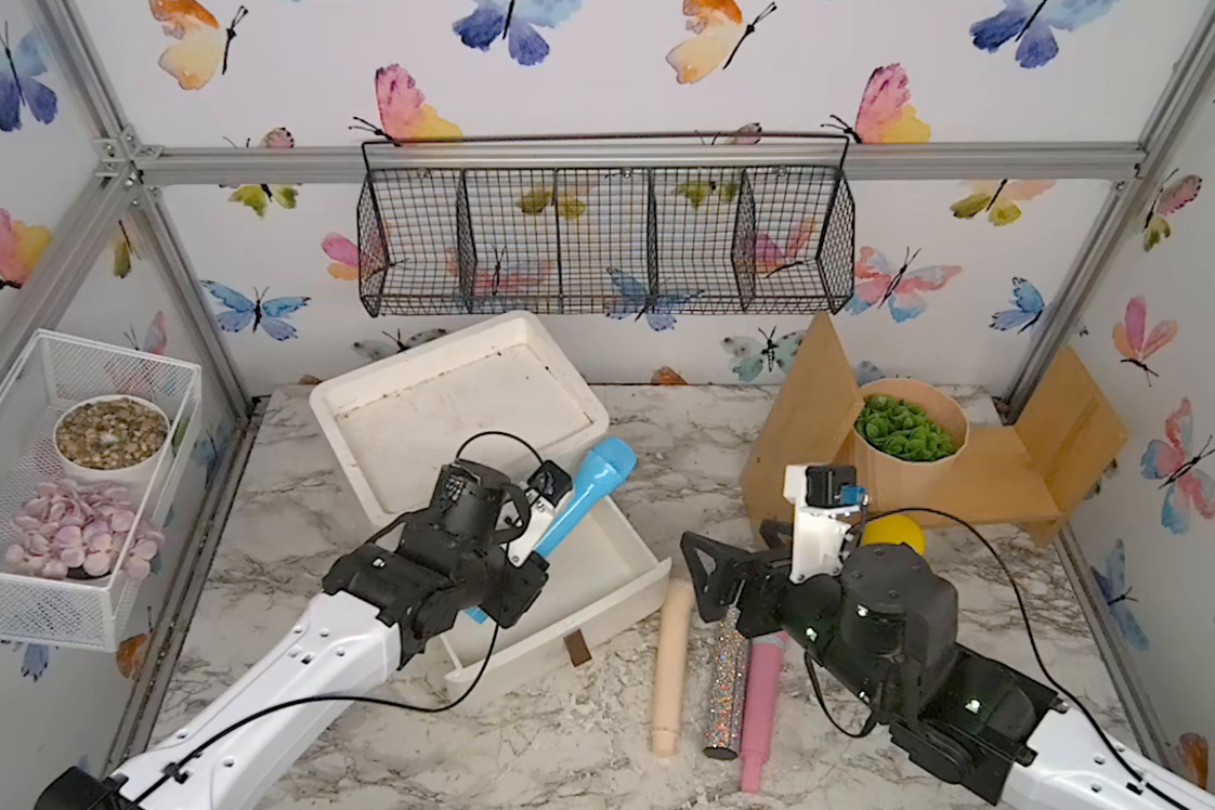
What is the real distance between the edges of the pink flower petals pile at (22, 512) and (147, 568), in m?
0.10
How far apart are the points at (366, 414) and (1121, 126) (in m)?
0.92
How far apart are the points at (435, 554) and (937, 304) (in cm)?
85.1
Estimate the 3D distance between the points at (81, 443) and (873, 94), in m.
0.89
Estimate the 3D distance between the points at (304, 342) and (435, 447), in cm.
44.5
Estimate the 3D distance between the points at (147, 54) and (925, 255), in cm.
95.6
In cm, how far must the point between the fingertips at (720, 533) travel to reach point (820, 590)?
12.2
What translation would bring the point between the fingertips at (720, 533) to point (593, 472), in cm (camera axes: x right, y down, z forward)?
-11.2, -5.5, 9.7
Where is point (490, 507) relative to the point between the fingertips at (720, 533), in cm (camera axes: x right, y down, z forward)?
-19.5, -2.6, -8.5
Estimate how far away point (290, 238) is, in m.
1.04
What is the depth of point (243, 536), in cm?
108.4
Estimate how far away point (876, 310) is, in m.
1.16
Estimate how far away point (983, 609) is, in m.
1.01
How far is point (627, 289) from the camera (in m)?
1.13
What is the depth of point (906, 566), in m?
0.54
